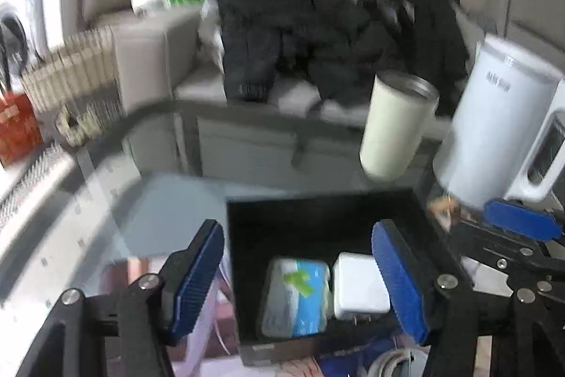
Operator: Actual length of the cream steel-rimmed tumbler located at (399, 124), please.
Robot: 148 millimetres
